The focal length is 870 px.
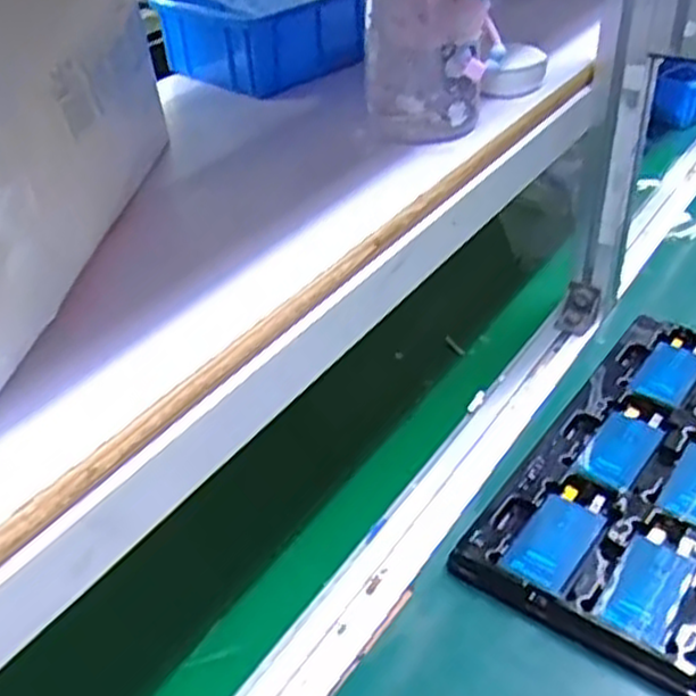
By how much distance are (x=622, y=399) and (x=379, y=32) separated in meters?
0.348

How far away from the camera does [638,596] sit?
558 millimetres

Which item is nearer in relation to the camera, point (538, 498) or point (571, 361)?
point (538, 498)

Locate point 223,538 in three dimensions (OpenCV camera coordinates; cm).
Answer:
(-11.5, 17.5, 82.1)

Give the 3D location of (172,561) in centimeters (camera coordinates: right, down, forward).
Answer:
(-16.1, 19.5, 81.5)

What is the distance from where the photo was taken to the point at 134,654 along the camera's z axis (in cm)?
81.3

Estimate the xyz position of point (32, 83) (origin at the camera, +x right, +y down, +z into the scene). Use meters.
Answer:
(-0.146, -0.122, 0.395)

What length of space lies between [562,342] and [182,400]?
0.478 m

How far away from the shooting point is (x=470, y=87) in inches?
21.58

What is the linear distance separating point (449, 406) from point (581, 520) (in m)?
0.151

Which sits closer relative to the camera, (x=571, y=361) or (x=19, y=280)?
(x=19, y=280)

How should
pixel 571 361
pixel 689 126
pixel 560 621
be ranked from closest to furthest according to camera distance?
1. pixel 560 621
2. pixel 571 361
3. pixel 689 126

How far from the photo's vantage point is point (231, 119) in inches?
24.66

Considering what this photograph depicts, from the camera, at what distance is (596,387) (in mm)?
715

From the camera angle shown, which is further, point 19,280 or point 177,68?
point 177,68

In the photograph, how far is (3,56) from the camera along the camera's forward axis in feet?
1.256

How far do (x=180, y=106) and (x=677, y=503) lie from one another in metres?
0.461

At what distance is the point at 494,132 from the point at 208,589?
502 millimetres

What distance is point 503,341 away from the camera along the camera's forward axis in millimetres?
776

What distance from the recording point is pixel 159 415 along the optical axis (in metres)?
0.376

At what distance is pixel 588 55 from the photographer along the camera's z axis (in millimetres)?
674

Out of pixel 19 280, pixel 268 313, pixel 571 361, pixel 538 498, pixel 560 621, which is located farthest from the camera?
pixel 571 361

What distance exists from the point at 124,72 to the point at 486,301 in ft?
1.391
